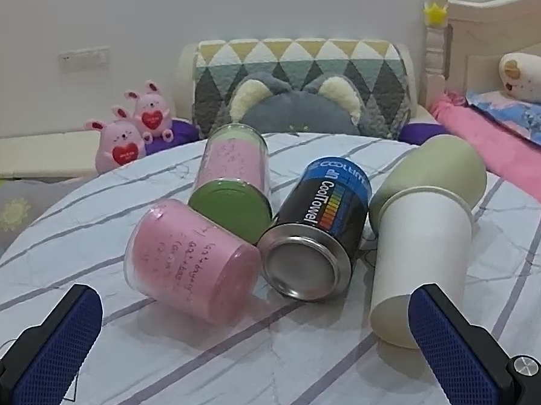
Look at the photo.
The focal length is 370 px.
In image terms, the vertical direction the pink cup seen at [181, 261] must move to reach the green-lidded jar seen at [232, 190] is up.
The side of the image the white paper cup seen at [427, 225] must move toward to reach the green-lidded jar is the left.
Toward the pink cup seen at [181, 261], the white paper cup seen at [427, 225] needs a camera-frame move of 15 centimeters left, 2 centimeters down and 0 centimeters forward.
